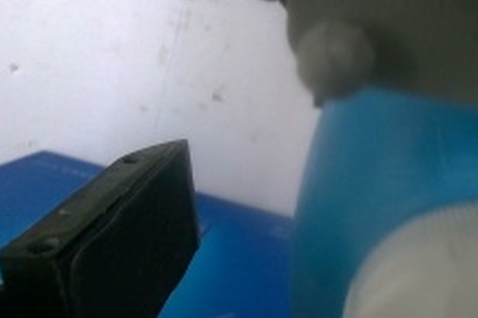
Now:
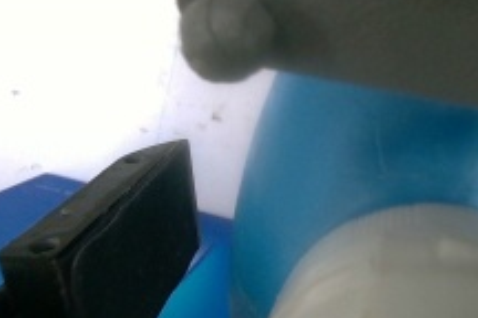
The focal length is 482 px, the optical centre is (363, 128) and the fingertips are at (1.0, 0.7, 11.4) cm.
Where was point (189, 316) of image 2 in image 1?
[189, 293]
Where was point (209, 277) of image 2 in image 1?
[210, 256]
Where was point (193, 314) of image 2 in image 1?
[194, 291]
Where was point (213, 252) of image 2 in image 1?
[211, 232]
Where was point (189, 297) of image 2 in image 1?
[189, 274]
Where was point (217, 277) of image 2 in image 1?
[219, 255]
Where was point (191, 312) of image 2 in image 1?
[192, 289]
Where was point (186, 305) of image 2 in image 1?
[187, 282]
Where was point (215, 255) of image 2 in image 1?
[214, 234]
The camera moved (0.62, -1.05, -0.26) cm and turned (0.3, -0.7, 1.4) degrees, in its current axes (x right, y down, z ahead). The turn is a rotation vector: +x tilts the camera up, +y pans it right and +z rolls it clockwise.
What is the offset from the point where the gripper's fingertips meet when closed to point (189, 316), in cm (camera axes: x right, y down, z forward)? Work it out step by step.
In image 1: (189, 293)
Lens distortion: small
Corrected for the turn = (189, 293) rotated by (-0.3, 0.7, -1.4) degrees = (199, 299)
Parallax in y = 299 − 316 = -17 px
Pixels from centre = 299 − 128 = 171 px
Depth = (focal length × move down − pixels from centre × move ahead) ÷ parallax = (482 × (-1.05) − 171 × (-0.26)) ÷ (-17) = (-506.1 − (-44.46)) ÷ (-17) = -461.64 ÷ (-17) = 27.2 cm
Right of the camera = (x − centre x) × depth ÷ focal length = (189 − 363) × 27.2 ÷ 482 = -9.8 cm
Down from the camera = (y − centre y) × depth ÷ focal length = (316 − 128) × 27.2 ÷ 482 = 10.6 cm
From the fingertips = (right, down, depth) − fingertips = (-9.8, 10.6, 27.2) − (1.0, 0.7, 11.4) = (-10.8, 9.9, 15.8) cm
Between the fingers? no
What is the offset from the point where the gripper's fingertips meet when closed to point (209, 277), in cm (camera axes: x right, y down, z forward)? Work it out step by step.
In image 1: (210, 256)
Lens distortion: small
Corrected for the turn = (210, 256) rotated by (-0.3, 0.7, -1.4) degrees = (219, 262)
Parallax in y = 262 − 277 = -15 px
Pixels from centre = 262 − 128 = 134 px
Depth = (focal length × move down − pixels from centre × move ahead) ÷ parallax = (482 × (-1.05) − 134 × (-0.26)) ÷ (-15) = (-506.1 − (-34.84)) ÷ (-15) = -471.26 ÷ (-15) = 31.4 cm
Right of the camera = (x − centre x) × depth ÷ focal length = (209 − 363) × 31.4 ÷ 482 = -10.0 cm
Down from the camera = (y − centre y) × depth ÷ focal length = (277 − 128) × 31.4 ÷ 482 = 9.7 cm
From the fingertips = (right, down, depth) − fingertips = (-10.0, 9.7, 31.4) − (1.0, 0.7, 11.4) = (-11.0, 9.0, 20.0) cm
Between the fingers? no
